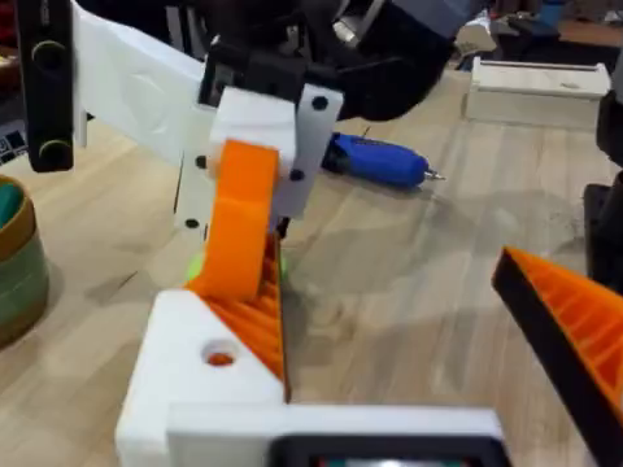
Between the spot at pixel x=487, y=231 and the spot at pixel x=43, y=260, the one more in the foreground is the spot at pixel x=43, y=260.
Looking at the spot at pixel x=43, y=56 and the spot at pixel x=562, y=254, what sits nearer the lens is the spot at pixel x=43, y=56.
The spot at pixel x=87, y=295 appears at a camera distance of 41.1 centimetres.
Out of the spot at pixel x=101, y=287 and the spot at pixel x=179, y=125, closest to the camera is the spot at pixel x=179, y=125.
The real-world distance between the spot at pixel x=87, y=295 and the spot at pixel x=101, y=287 is approximately 1.4 centimetres.
